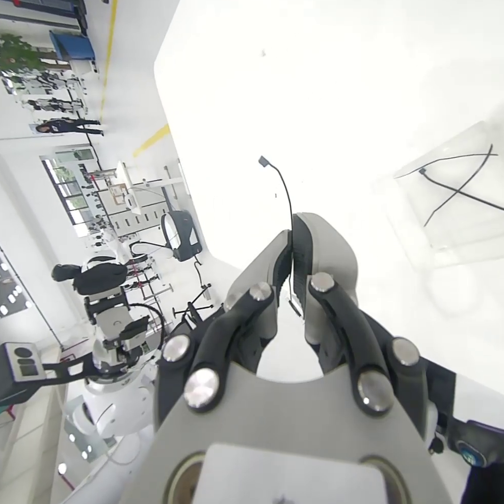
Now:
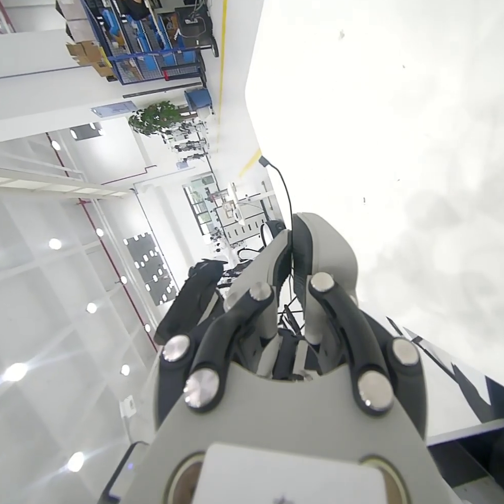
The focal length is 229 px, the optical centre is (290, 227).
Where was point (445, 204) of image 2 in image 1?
[332, 202]
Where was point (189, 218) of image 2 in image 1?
[51, 202]
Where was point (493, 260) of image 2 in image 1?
[357, 241]
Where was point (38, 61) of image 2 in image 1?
out of view
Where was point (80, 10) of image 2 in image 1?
out of view
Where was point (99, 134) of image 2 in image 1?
out of view
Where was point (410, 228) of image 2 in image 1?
hidden
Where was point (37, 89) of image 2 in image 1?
out of view
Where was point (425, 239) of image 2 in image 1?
hidden
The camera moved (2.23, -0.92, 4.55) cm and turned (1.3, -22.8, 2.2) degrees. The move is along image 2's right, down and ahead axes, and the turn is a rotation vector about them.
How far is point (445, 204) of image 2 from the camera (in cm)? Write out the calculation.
Match in image 1: (332, 202)
Lens distortion: small
With the camera's turn undone = (332, 202) rotated by (-1.3, 22.8, -2.2) degrees = (438, 200)
Disparity in x = 438 - 445 = -7 px, too small to triangulate
Depth by eye: about 22.2 cm
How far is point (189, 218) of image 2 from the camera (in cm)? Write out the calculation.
Match in image 1: (51, 202)
Lens distortion: small
With the camera's turn undone = (51, 202) rotated by (-1.3, 22.8, -2.2) degrees = (191, 218)
Disparity in x = 191 - 189 = 2 px, too small to triangulate
Depth by eye: about 607.4 cm
